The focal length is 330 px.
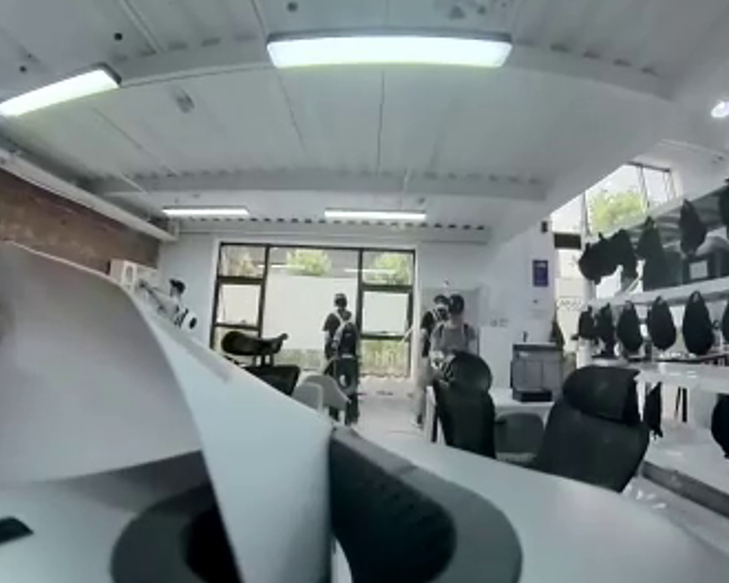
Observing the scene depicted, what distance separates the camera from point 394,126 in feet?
8.57

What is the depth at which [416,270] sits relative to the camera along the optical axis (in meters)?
4.79

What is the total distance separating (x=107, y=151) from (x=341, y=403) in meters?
3.52

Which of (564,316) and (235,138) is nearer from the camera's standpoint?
(235,138)

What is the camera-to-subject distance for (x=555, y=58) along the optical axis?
161.7 centimetres

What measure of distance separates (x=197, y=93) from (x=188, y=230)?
3.08 meters

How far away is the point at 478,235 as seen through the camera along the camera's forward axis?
15.746 ft

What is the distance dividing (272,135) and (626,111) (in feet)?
9.66

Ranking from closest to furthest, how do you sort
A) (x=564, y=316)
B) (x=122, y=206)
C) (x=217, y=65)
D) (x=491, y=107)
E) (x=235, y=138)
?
(x=217, y=65) < (x=491, y=107) < (x=235, y=138) < (x=122, y=206) < (x=564, y=316)

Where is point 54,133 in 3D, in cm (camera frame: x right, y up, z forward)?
(-308.1, 155.3, 230.0)

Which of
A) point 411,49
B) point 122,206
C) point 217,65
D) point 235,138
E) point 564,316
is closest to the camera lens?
point 411,49

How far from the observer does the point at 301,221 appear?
4.79 m

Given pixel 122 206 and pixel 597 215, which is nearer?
pixel 122 206

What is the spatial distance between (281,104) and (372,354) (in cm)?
347.1

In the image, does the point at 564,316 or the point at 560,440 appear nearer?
the point at 560,440

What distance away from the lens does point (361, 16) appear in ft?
4.92

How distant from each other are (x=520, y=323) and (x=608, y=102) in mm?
3415

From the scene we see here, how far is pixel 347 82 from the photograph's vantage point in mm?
2076

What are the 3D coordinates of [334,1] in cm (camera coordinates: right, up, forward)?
(-12.6, 152.6, 139.1)

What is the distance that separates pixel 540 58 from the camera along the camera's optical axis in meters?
1.62

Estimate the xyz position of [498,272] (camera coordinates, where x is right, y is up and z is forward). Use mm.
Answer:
(1969, 261, 4782)

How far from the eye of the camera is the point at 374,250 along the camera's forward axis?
15.831 feet

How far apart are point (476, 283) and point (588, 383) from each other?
149.58 inches
